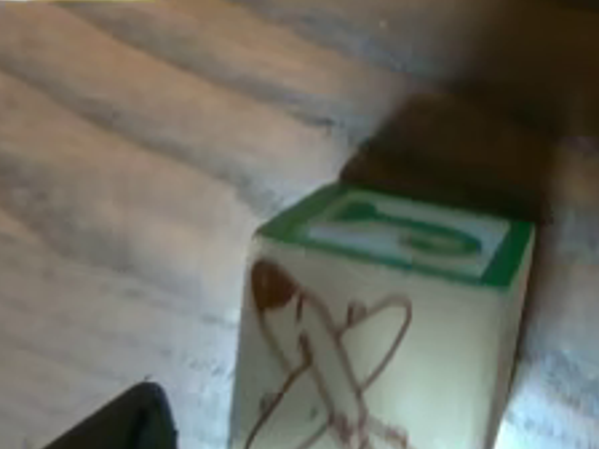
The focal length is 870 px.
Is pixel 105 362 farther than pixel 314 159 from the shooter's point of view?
Yes

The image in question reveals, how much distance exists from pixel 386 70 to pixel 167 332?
0.054m

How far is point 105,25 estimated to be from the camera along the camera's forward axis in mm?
133

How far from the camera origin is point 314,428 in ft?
0.327

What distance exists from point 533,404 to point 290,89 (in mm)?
56

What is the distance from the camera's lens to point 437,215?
0.113m

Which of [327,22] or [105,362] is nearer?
[327,22]

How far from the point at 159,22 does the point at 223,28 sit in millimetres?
10

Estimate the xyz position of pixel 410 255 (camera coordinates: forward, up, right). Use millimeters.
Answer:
(97, -3, 13)

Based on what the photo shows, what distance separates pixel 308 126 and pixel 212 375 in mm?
43

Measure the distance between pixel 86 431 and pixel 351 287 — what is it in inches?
1.13

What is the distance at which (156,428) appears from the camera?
9.6cm

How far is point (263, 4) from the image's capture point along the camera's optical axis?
0.402ft

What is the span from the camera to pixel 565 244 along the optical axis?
0.376ft

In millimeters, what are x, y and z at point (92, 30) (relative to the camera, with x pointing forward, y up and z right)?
(134, 29, -30)

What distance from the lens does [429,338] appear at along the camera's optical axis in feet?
0.302

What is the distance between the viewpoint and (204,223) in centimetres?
13.4

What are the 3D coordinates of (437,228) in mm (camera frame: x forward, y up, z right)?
(108, 0, 17)

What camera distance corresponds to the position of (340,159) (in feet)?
0.406

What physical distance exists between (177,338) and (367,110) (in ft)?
0.156
